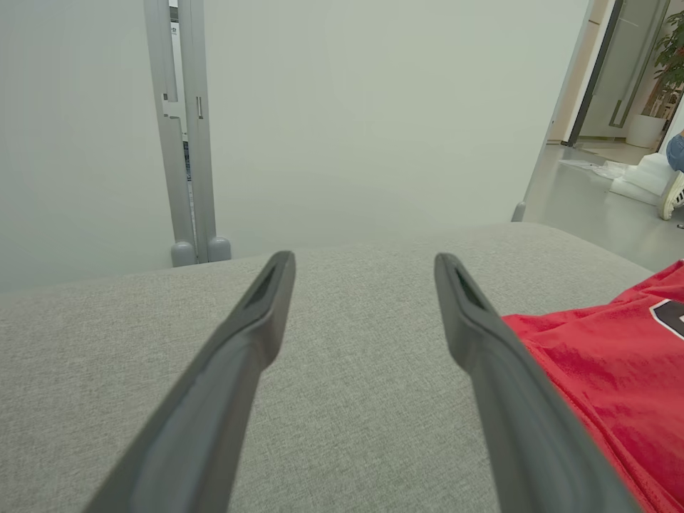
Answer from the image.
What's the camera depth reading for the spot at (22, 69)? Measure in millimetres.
It's 460 mm away.
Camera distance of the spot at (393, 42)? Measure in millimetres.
I'd say 675 mm.
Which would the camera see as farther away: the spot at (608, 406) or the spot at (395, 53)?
Farther: the spot at (395, 53)
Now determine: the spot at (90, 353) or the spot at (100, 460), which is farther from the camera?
The spot at (90, 353) lies farther out.
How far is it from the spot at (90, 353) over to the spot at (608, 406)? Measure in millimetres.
It comes to 362 mm.
